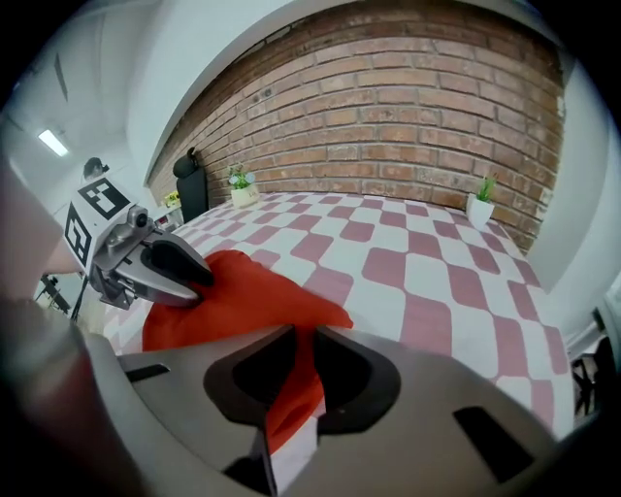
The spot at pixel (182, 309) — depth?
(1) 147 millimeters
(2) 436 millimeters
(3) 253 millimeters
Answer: (1) 147 millimeters
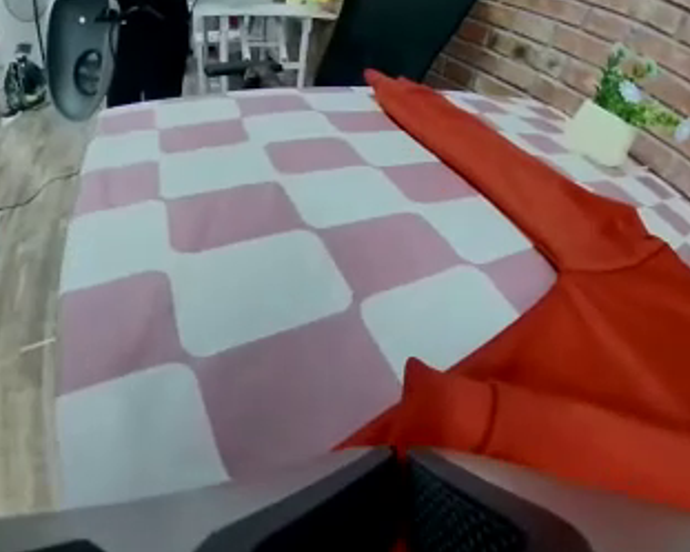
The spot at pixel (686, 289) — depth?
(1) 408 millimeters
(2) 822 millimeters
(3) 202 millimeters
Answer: (3) 202 millimeters
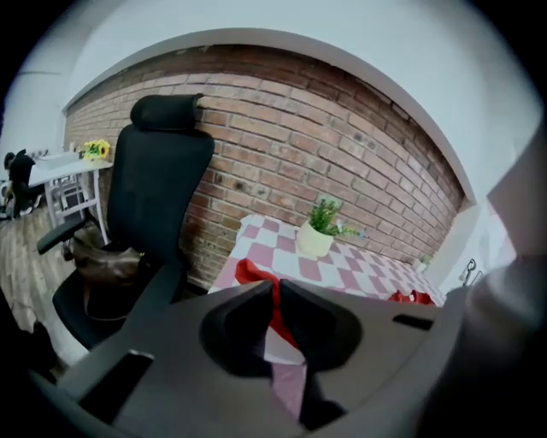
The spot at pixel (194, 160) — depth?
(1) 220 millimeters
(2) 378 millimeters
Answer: (2) 378 millimeters
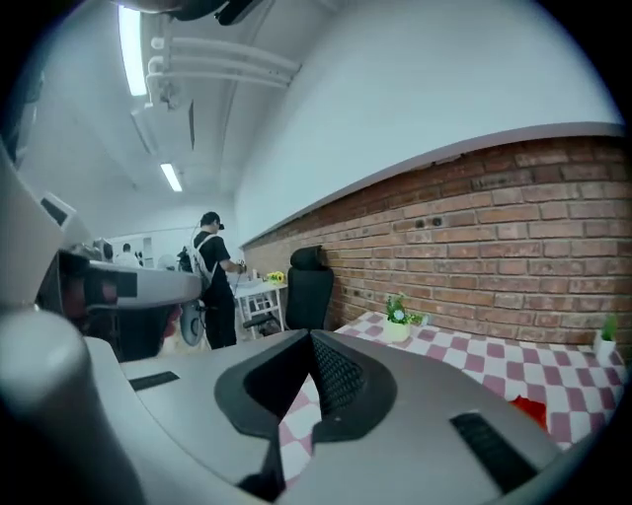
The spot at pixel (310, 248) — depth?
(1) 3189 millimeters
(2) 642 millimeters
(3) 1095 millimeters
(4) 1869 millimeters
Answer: (3) 1095 millimeters
